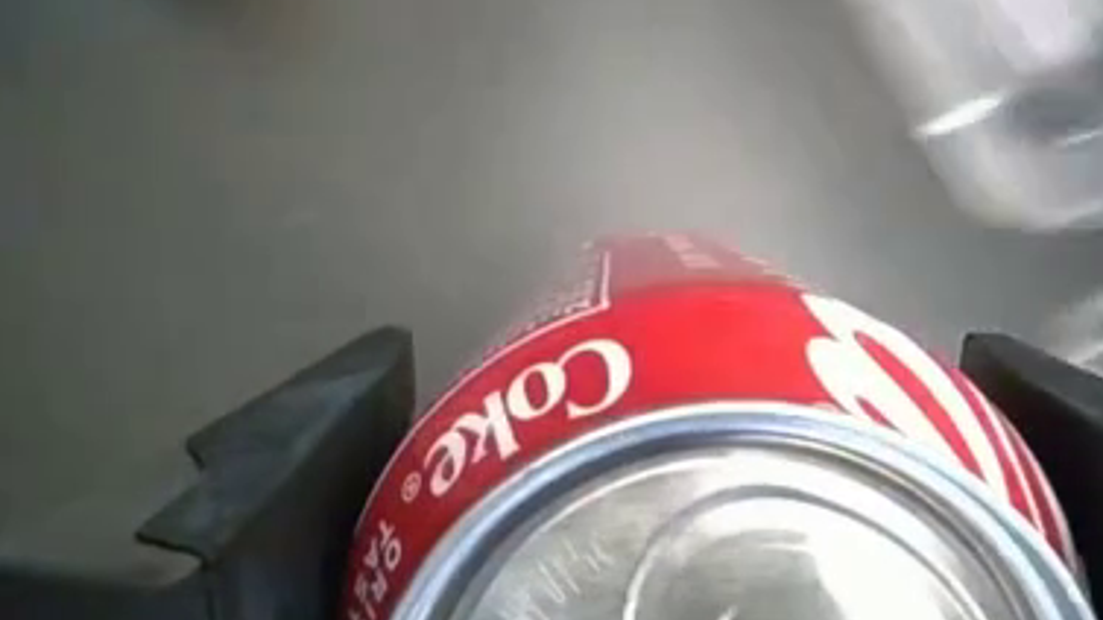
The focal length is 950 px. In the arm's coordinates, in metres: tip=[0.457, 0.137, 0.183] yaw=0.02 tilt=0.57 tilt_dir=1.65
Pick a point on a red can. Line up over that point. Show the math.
Red can: pixel (680, 329)
Where the gripper would land: (689, 361)
Error right in the image ≈ -0.002 m
Error up in the image ≈ 0.001 m
Image right, in the arm's axes = (cos(yaw), sin(yaw)) = (cos(0.02), sin(0.02)) = (1.000, 0.020)
Image up, in the arm's axes = (-sin(yaw), cos(yaw)) = (-0.020, 1.000)
Move = error right · image right + error up · image up = -0.002 · (1.000, 0.020) + 0.001 · (-0.020, 1.000) = (-0.002, 0.001) m
Goal = tip + move = (0.457, 0.137) + (-0.002, 0.001) = (0.455, 0.138) m
Distance to move = √((-0.002)² + 0.001²) = 0.002 m
Lined up before the move (within 0.02 m)? 0.002 < 0.02, so yes
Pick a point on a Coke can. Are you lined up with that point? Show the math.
Coke can: pixel (712, 516)
Where the gripper would land: (689, 361)
Error right in the image ≈ 0.000 m
Error up in the image ≈ -0.012 m
Image right, in the arm's axes = (cos(yaw), sin(yaw)) = (cos(0.02), sin(0.02)) = (1.000, 0.020)
Image up, in the arm's axes = (-sin(yaw), cos(yaw)) = (-0.020, 1.000)
Move = error right · image right + error up · image up = 0.000 · (1.000, 0.020) + (-0.012) · (-0.020, 1.000) = (0.000, -0.012) m
Goal = tip + move = (0.457, 0.137) + (0.000, -0.012) = (0.457, 0.125) m
Distance to move = √(0.000² + (-0.012)²) = 0.012 m
Lined up (within 0.02 m)? 0.012 < 0.02, so yes
